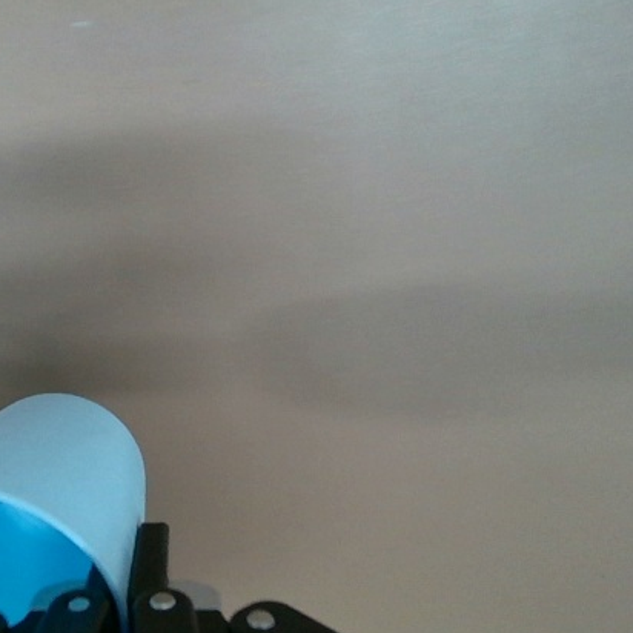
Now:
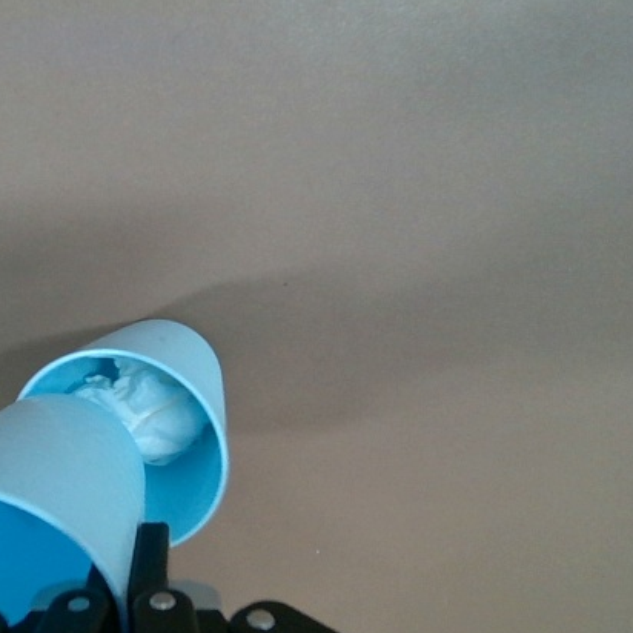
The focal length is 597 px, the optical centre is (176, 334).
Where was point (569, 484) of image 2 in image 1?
hidden
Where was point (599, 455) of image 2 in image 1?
hidden
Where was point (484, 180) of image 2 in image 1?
hidden
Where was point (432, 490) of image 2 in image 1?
out of view
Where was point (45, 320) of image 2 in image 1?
out of view
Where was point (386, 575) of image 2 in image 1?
out of view
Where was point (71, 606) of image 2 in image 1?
on the gripper
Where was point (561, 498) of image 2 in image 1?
out of view
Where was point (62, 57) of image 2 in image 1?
out of view
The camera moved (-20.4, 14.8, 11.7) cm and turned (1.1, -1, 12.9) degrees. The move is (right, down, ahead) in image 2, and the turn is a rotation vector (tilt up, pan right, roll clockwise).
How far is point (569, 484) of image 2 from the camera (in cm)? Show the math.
Match in image 1: hidden, so can't triangulate
Depth: about 28.5 cm
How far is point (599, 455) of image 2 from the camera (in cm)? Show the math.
Match in image 1: hidden, so can't triangulate
Depth: about 27.9 cm
